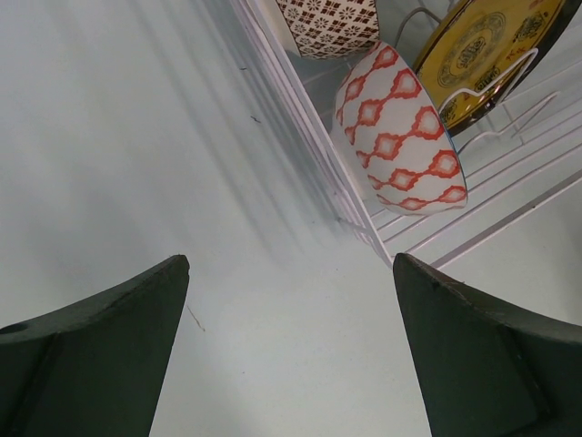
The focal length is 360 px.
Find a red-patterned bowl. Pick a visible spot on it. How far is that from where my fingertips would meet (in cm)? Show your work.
Where the fingertips would meet: pixel (289, 263), depth: about 14.9 cm
Red-patterned bowl: pixel (400, 137), depth: about 18.6 cm
Forward = object depth - fingertip depth = 18.6 - 14.9 = 3.7 cm
Right of the fingertips: about 5.8 cm
Down from the fingertips: about -6.2 cm
Total distance = sqrt(forward^2 + right^2 + down^2) = sqrt(3.7^2 + 5.8^2 + (-6.2)^2) = 9.3 cm
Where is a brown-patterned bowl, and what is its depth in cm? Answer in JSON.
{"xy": [327, 22], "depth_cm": 20.5}
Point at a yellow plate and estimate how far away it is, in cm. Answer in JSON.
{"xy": [482, 55], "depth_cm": 25.8}
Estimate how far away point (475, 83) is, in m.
0.278
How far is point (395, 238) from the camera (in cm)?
31.3
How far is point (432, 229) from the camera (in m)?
0.321
